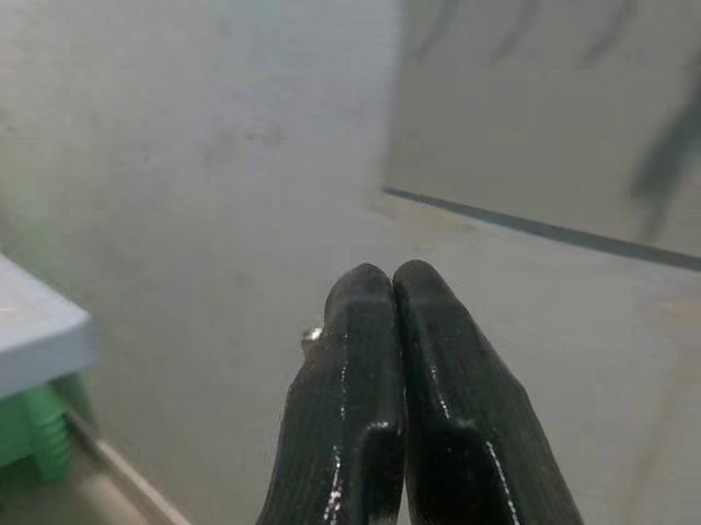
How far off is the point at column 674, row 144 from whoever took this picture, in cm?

28.2 cm

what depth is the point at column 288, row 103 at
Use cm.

47.4 cm

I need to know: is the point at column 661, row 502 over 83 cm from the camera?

No

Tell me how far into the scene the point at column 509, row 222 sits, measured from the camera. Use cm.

36.1 cm

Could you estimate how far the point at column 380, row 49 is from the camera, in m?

0.397 m

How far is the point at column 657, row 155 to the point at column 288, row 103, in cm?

33.6 cm

